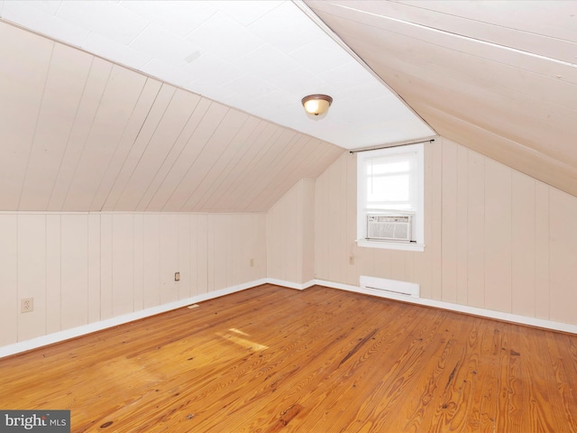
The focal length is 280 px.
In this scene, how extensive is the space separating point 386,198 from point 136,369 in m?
3.51

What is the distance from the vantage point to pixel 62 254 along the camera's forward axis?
272 centimetres

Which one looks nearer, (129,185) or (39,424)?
(39,424)

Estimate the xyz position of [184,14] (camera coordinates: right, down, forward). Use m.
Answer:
(-0.52, -1.00, 1.41)

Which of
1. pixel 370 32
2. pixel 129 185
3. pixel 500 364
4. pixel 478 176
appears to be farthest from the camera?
pixel 478 176

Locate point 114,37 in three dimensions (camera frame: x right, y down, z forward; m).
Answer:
(-0.96, -0.99, 1.58)

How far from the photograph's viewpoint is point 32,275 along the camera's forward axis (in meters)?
2.54

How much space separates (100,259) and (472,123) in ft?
11.8

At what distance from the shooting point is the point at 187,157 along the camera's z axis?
290cm

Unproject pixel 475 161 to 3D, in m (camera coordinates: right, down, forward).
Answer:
(2.21, -0.66, 3.37)

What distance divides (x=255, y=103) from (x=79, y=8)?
1374 millimetres

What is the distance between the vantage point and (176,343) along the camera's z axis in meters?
2.68

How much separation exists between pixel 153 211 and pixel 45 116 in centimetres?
159

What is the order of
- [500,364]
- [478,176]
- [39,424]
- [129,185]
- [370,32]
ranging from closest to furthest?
[370,32]
[39,424]
[500,364]
[129,185]
[478,176]

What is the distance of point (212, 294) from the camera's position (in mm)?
4047

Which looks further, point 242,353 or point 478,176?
point 478,176

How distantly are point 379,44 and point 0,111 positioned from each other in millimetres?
2284

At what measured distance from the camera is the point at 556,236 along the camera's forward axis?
2967 mm

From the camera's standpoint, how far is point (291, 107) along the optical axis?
2.66m

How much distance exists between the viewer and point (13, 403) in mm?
1808

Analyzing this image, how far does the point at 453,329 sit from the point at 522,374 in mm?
841

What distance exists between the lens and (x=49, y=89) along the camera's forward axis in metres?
1.80

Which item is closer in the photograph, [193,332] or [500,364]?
[500,364]
